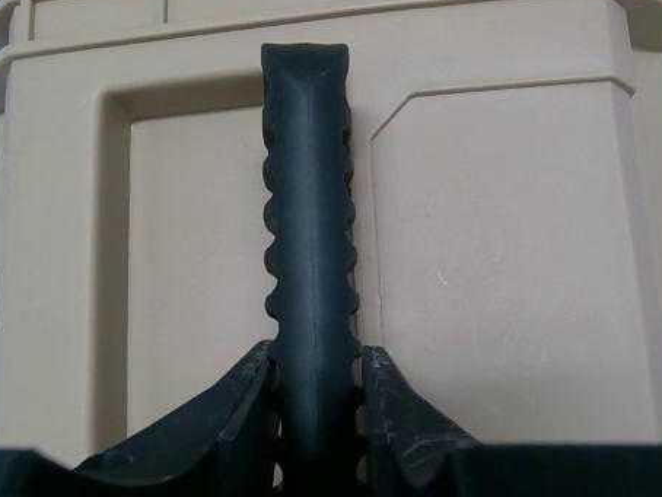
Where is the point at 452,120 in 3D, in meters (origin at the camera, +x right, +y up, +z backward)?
(0.036, 0.038, -0.171)

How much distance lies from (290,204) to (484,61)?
0.262 ft

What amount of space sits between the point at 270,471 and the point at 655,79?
16.8 cm

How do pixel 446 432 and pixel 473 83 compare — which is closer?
pixel 446 432

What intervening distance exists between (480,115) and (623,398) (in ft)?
0.29

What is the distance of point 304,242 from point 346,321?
2.1cm

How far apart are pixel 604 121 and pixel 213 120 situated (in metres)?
0.12

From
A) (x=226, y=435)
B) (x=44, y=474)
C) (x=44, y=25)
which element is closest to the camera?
(x=44, y=474)

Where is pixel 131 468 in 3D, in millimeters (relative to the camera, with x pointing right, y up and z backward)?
(-24, -27, -68)

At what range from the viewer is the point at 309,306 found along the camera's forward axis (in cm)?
13.0

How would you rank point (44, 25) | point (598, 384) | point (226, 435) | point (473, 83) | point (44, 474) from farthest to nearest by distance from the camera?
point (44, 25) → point (473, 83) → point (598, 384) → point (226, 435) → point (44, 474)

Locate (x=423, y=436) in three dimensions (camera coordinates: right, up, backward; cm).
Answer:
(1.4, -2.8, -8.3)

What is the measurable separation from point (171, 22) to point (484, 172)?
11.1cm

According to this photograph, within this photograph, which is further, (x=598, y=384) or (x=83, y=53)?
(x=83, y=53)

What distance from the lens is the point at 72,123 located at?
0.602ft

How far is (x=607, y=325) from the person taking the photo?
154 millimetres

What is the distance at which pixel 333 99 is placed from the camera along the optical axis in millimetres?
147

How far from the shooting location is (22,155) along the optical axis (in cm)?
18.0

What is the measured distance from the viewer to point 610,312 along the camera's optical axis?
15.5 centimetres

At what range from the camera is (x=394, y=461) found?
0.07 metres

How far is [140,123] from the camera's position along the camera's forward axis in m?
0.20

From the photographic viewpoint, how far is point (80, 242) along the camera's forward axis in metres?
0.17

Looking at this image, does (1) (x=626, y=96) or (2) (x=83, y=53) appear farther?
(2) (x=83, y=53)
